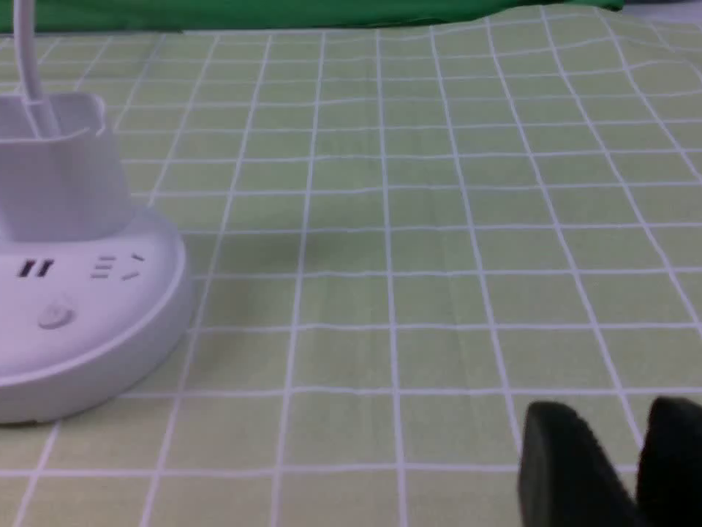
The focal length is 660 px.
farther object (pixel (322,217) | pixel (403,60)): pixel (403,60)
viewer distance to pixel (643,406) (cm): 28.0
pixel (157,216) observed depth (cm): 34.8
